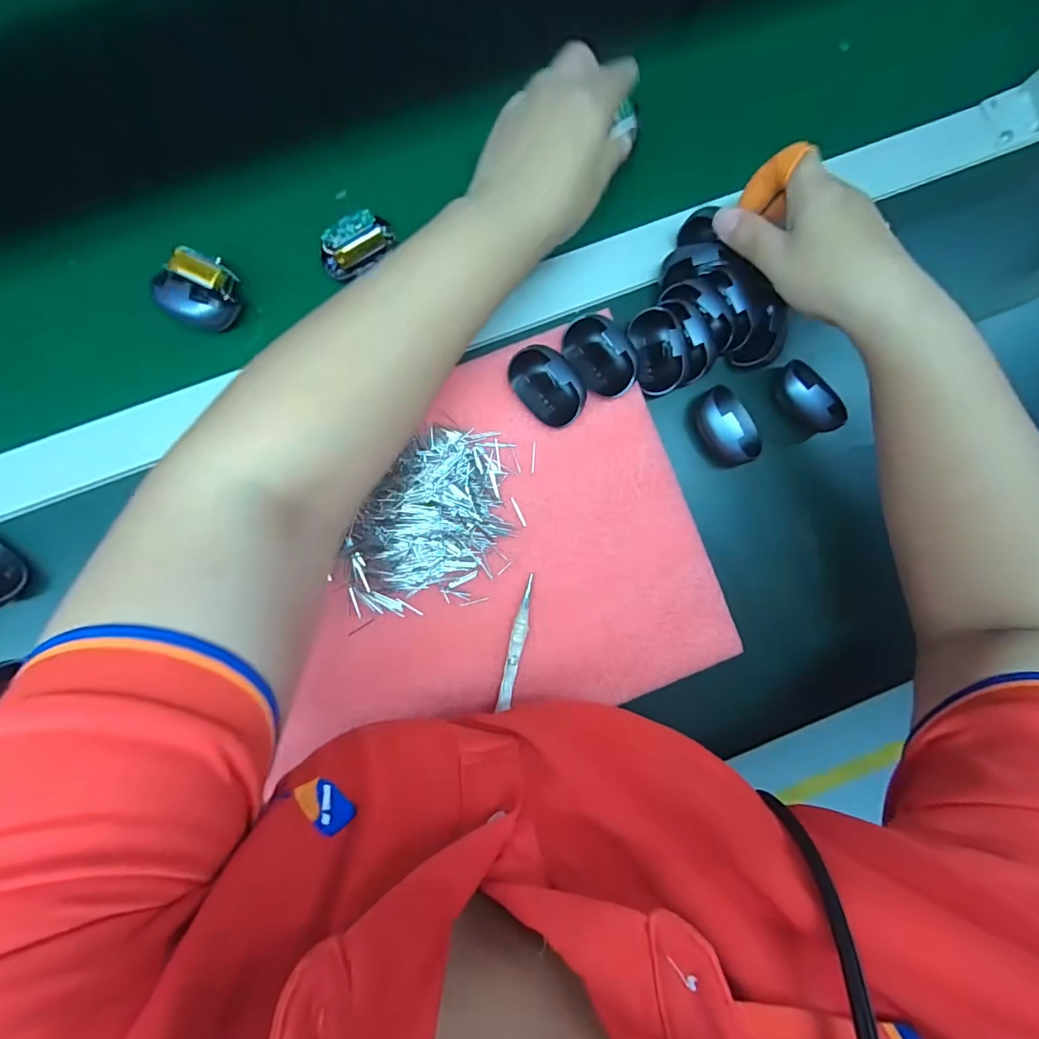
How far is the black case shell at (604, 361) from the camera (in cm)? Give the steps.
Edges: (577, 319), (626, 391)
Physical span ≈ 5.9 cm
Apparent span = sqrt((626 - 577)^2 + (391 - 319)^2) = 87 px
Focal length ≈ 500 px
Distance from the camera = focal length * physical span / apparent span = 500 * 5.9 / 87 = 33.9 cm
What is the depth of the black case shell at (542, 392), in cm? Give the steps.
Edges: (516, 352), (574, 419)
Physical span ≈ 6.0 cm
Apparent span = sqrt((574 - 516)^2 + (419 - 352)^2) = 89 px
Distance from the camera = focal length * physical span / apparent span = 500 * 6.0 / 89 = 33.7 cm
